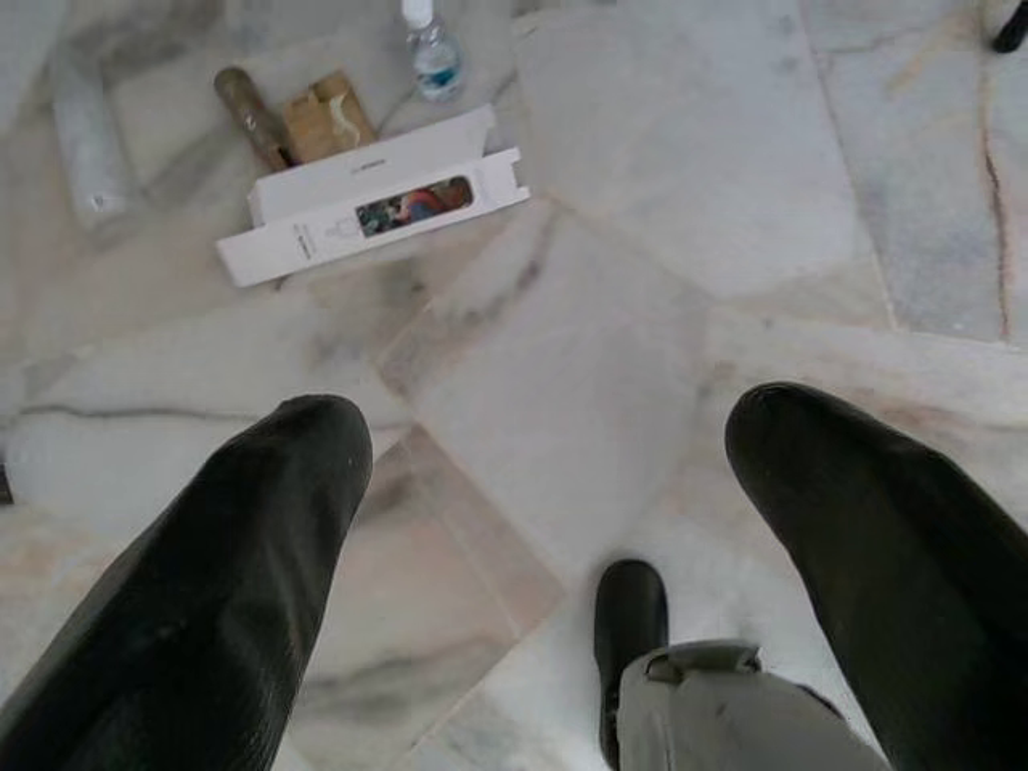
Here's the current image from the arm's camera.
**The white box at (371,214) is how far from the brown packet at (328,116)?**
14cm

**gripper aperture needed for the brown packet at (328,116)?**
9cm

